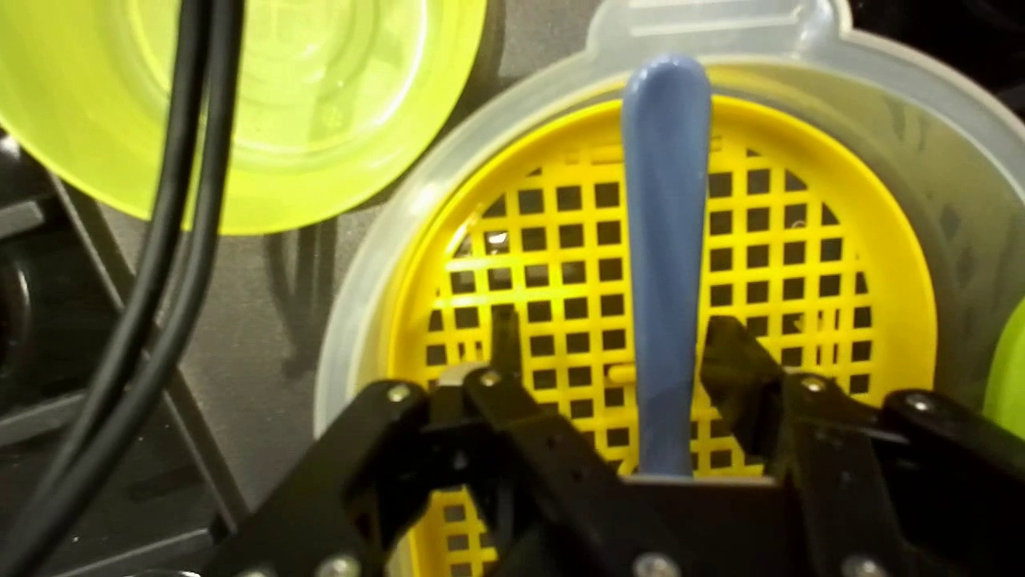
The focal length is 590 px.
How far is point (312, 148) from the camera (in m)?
0.180
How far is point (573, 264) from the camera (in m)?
0.173
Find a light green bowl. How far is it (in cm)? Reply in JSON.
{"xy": [399, 153], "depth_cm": 15.1}
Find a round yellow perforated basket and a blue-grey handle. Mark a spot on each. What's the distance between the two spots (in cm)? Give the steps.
Round yellow perforated basket: at (900, 241), depth ≈ 16.2 cm
Blue-grey handle: at (665, 241), depth ≈ 12.9 cm
Difference in the image plane ≈ 7.3 cm
Depth difference = 16.2 - 12.9 = 3.3 cm
Distance = √(difference in the image plane² + depth difference²) = √(7.3² + 3.3²) = 8.0 cm
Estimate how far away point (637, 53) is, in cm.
11.6
